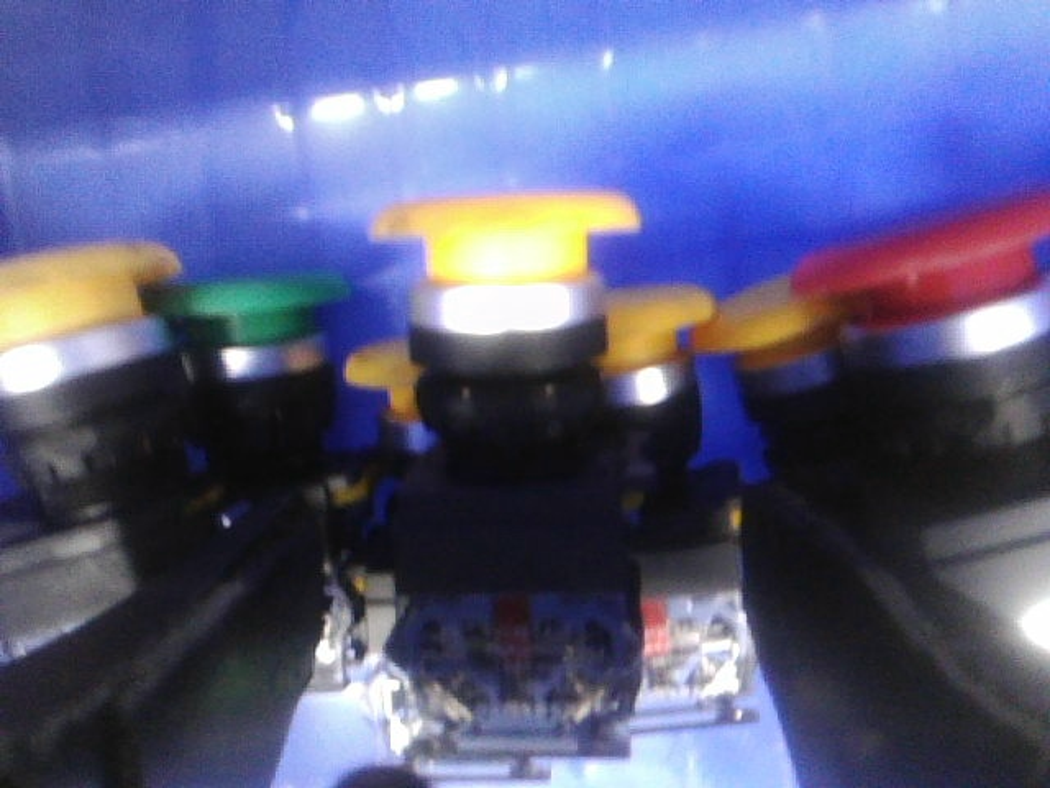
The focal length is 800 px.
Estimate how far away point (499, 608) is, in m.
0.112
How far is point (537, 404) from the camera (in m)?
0.109
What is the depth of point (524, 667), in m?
0.113
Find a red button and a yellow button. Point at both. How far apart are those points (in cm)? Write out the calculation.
Red button: at (927, 271), depth ~ 10.6 cm
Yellow button: at (501, 238), depth ~ 10.5 cm
Gap across the image ~ 5.6 cm
Depth gap = 10.6 - 10.5 = 0.1 cm
Total distance = sqrt(gap across the image**2 + depth gap**2) = sqrt(5.6**2 + 0.1**2) = 5.6 cm
